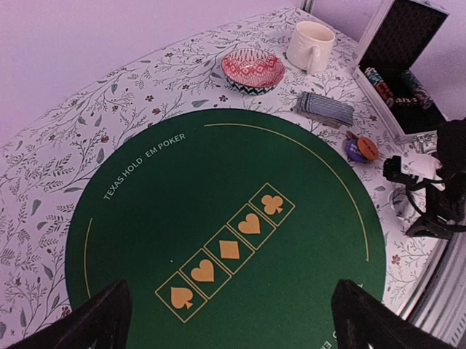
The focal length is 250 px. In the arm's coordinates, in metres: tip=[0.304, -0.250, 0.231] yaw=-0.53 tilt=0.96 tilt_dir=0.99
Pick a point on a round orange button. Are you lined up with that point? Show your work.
Round orange button: pixel (366, 145)
Going straight down, the gripper lands at: (220, 298)
Error right in the image ≈ 0.254 m
Error up in the image ≈ 0.233 m
Image right, in the arm's axes = (cos(yaw), sin(yaw)) = (cos(-0.53), sin(-0.53)) = (0.863, -0.506)
Image up, in the arm's axes = (-sin(yaw), cos(yaw)) = (0.506, 0.863)
Move = error right × image right + error up × image up = 0.254 × (0.863, -0.506) + 0.233 × (0.506, 0.863) = (0.337, 0.073) m
Goal = tip + move = (0.304, -0.250) + (0.337, 0.073) = (0.641, -0.177) m
Distance to move = √(0.337² + 0.073²) = 0.345 m
Lined up (within 0.02 m)? 0.345 ≥ 0.02, so no
